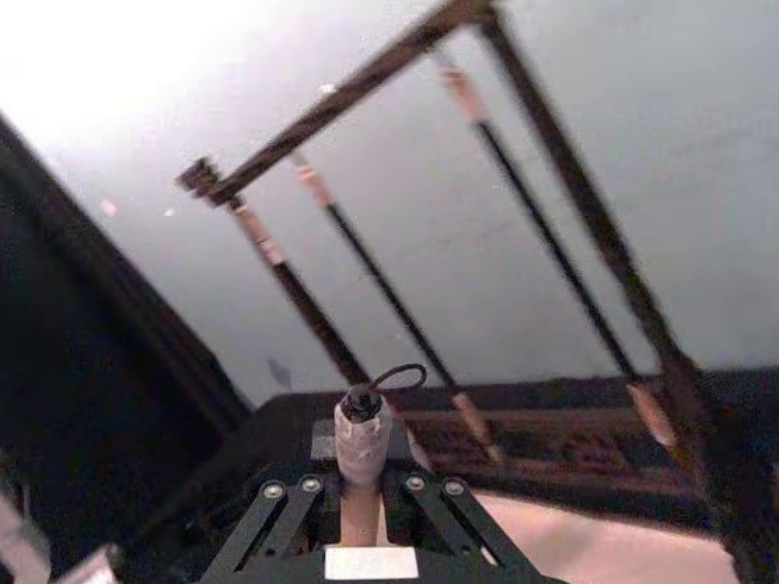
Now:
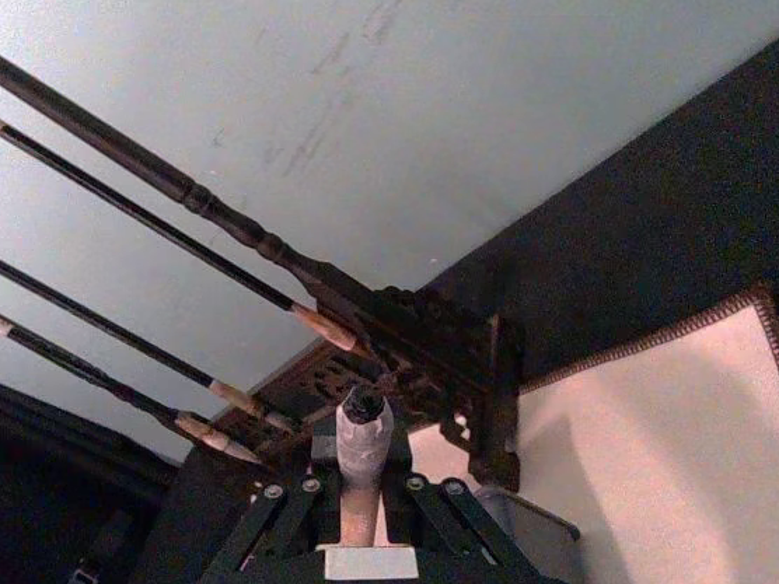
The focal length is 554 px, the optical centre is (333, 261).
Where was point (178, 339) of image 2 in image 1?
[336, 306]
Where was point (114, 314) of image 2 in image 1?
[290, 258]
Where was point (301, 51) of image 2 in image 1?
[681, 126]
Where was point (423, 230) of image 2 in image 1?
[676, 328]
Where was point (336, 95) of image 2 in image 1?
[685, 179]
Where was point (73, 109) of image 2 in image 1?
[560, 132]
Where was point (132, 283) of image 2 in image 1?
[330, 242]
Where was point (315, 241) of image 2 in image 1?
[551, 289]
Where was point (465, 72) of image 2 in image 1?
out of view
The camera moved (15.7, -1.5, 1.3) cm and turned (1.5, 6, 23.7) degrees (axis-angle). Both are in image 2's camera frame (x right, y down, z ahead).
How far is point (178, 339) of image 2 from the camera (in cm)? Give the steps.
Match in image 1: (336, 306)
Lens distortion: small
With the camera's turn undone = (336, 306) rotated by (-1.5, -6, -23.7) degrees = (300, 327)
Disparity in x = 300 - 178 = 122 px
Pixels from centre = 300 - 333 = -33 px
Depth = (focal length * move right - pixels from centre * move ahead) / disparity = (554 * 15.7 - (-33) * 1.3) / 122 = (8697.8 - (-42.9)) / 122 = 8740.7 / 122 = 71.6 cm
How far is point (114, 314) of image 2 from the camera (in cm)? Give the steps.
Match in image 1: (290, 258)
Lens distortion: small
With the camera's turn undone = (290, 258) rotated by (-1.5, -6, -23.7) degrees = (238, 302)
Disparity in x = 238 - 114 = 124 px
Pixels from centre = 238 - 333 = -95 px
Depth = (focal length * move right - pixels from centre * move ahead) / disparity = (554 * 15.7 - (-95) * 1.3) / 124 = (8697.8 - (-123.5)) / 124 = 8821.3 / 124 = 71.1 cm
